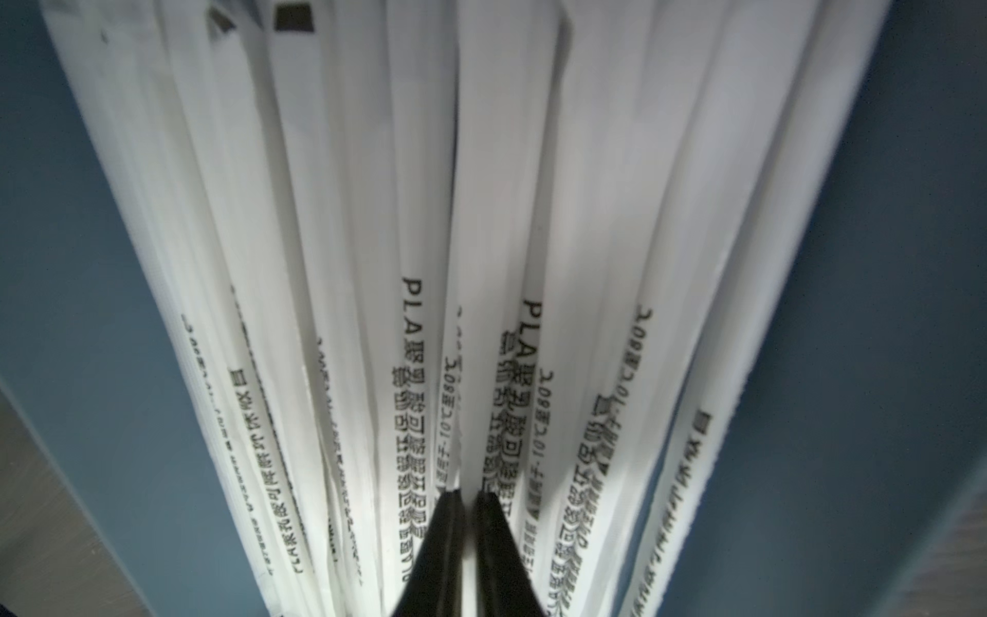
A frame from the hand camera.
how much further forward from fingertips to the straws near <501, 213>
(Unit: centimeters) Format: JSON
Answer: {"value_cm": 0.7}
